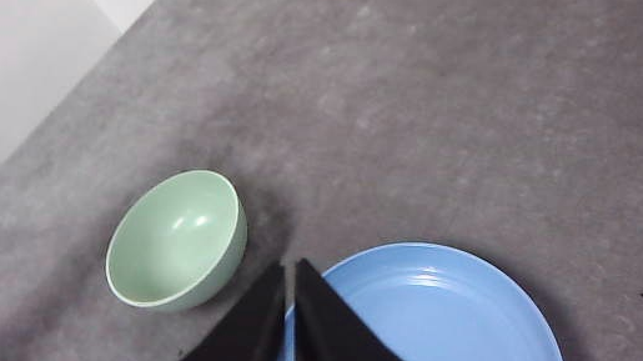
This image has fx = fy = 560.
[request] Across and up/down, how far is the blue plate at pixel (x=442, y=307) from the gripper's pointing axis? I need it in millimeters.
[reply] The gripper should go 111 mm right and 183 mm down.
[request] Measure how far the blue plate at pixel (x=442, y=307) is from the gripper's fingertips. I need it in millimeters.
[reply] Something like 315 mm.
